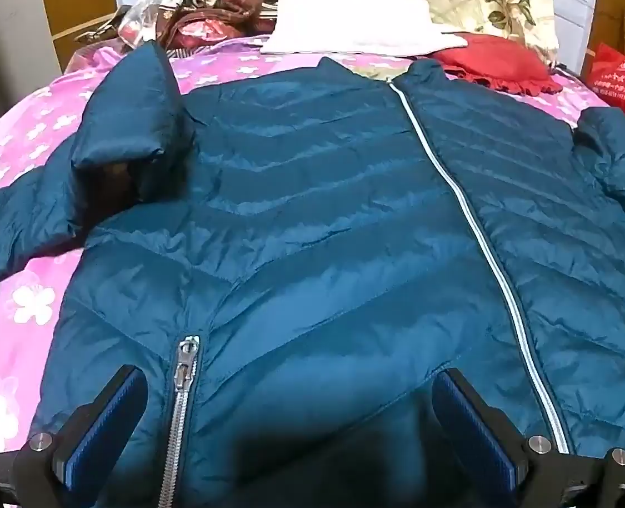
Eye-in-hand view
The distance of the surface at 93,82 from the surface at 440,389 is about 70 centimetres.
The surface at 391,66 and the surface at 177,237 are 48 centimetres apart.
The distance from the camera to the surface at 177,237 comes out to 19 centimetres.
From the surface at 13,225 to the surface at 90,48 it is 75 centimetres.
Of the surface at 391,66 and the surface at 13,225, the one farther from the camera is the surface at 391,66.
Relative to the camera, the surface at 440,389 sits at a depth of 10 centimetres.
From the lens, the surface at 529,255 is about 17 centimetres away.
The depth of the surface at 90,48 is 64 centimetres.
